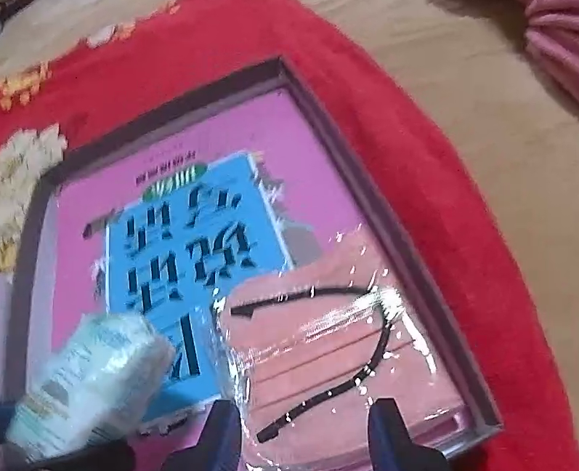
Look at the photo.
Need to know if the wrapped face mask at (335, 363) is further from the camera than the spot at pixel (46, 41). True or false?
False.
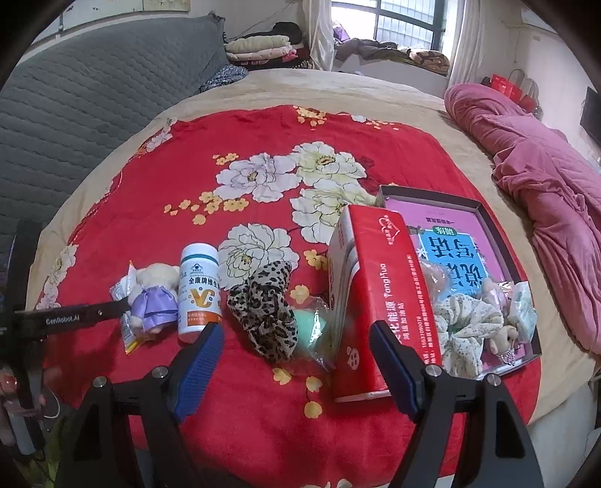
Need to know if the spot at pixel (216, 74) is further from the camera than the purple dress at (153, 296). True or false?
True.
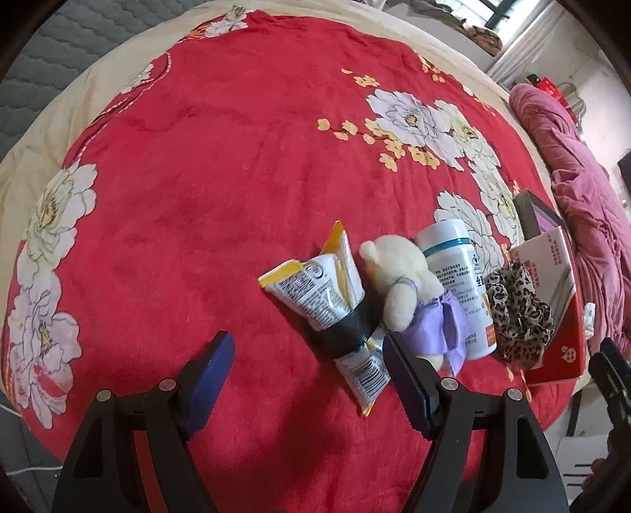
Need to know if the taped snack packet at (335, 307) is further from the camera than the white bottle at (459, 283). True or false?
False.
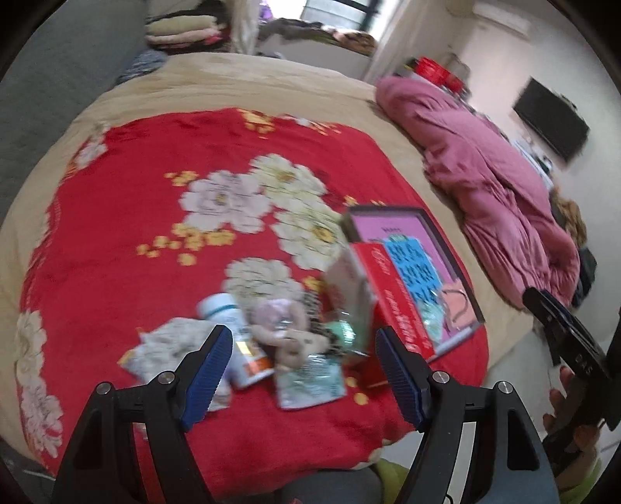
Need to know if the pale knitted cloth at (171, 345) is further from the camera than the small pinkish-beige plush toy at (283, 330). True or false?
False.
